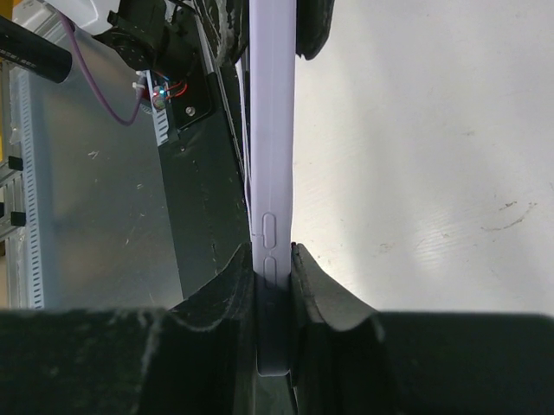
Query: What distance separates the spot at pixel (183, 156) from the camera?
A) 48.9 cm B) 412.5 cm C) 202.6 cm D) 99.5 cm
Result: A) 48.9 cm
Query: How far is the spot at pixel (102, 206) from where the picture was taken?
A) 102.1 cm B) 186.6 cm C) 341.0 cm D) 55.9 cm
Result: D) 55.9 cm
Query: Depth check: which is nearer the camera, the spot at pixel (280, 329) or the spot at pixel (521, 298)?
A) the spot at pixel (280, 329) B) the spot at pixel (521, 298)
Result: A) the spot at pixel (280, 329)
Query: Tell me the distance from the viewpoint to the spot at pixel (385, 44).
A) 18.4 cm B) 37.6 cm C) 76.9 cm
Result: B) 37.6 cm
